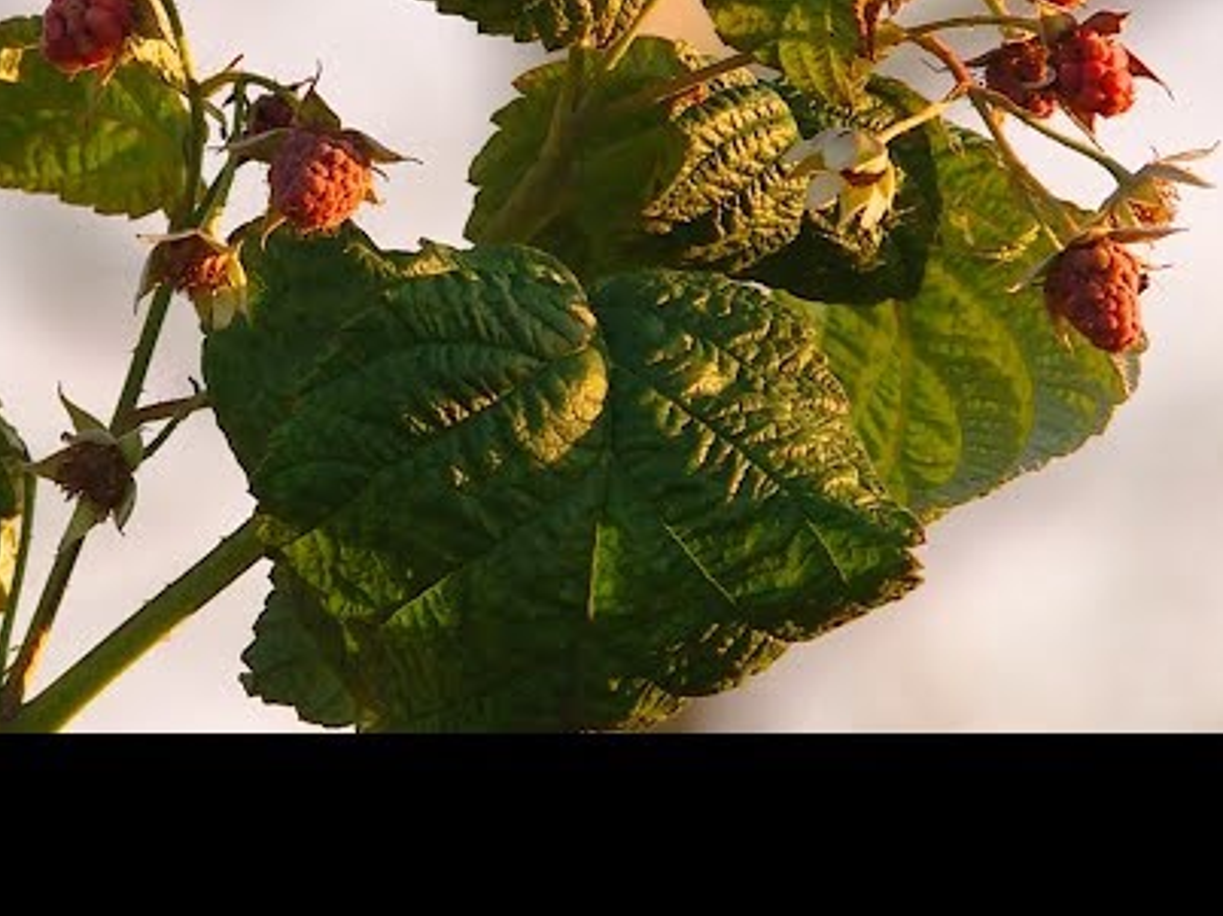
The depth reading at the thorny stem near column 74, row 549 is 555 millimetres.
